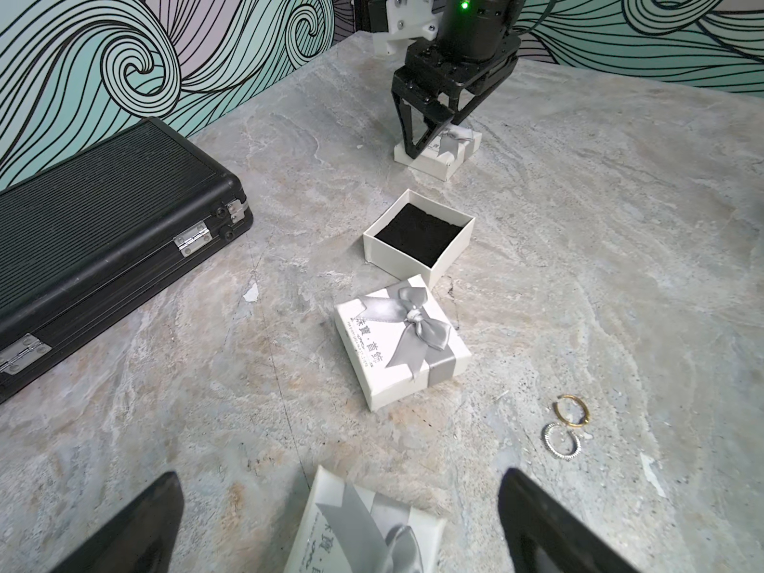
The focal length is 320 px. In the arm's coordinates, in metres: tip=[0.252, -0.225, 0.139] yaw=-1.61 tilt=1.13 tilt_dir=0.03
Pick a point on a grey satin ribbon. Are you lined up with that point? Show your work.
Grey satin ribbon: pixel (376, 539)
Where the gripper would land if it went straight down: (365, 514)
Error right in the image ≈ 0.005 m
Error up in the image ≈ -0.010 m
Image right, in the arm's axes = (cos(yaw), sin(yaw)) = (cos(-1.61), sin(-1.61)) = (-0.039, -0.999)
Image up, in the arm's axes = (-sin(yaw), cos(yaw)) = (0.999, -0.039)
Move = error right × image right + error up × image up = 0.005 × (-0.039, -0.999) + (-0.010) × (0.999, -0.039) = (-0.010, -0.005) m
Goal = tip + move = (0.252, -0.225) + (-0.010, -0.005) = (0.242, -0.230) m
Distance to move = √((-0.010)² + (-0.005)²) = 0.011 m
Lined up (within 0.02 m)? 0.011 < 0.02, so yes
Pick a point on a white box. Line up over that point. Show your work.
White box: pixel (383, 256)
Where the gripper would land if it went straight down: (365, 514)
Error right in the image ≈ 0.025 m
Error up in the image ≈ 0.191 m
Image right, in the arm's axes = (cos(yaw), sin(yaw)) = (cos(-1.61), sin(-1.61)) = (-0.039, -0.999)
Image up, in the arm's axes = (-sin(yaw), cos(yaw)) = (0.999, -0.039)
Move = error right × image right + error up × image up = 0.025 × (-0.039, -0.999) + 0.191 × (0.999, -0.039) = (0.190, -0.032) m
Goal = tip + move = (0.252, -0.225) + (0.190, -0.032) = (0.442, -0.257) m
Distance to move = √(0.190² + (-0.032)²) = 0.193 m
Lined up already (within 0.02 m)? 0.193 ≥ 0.02, so no
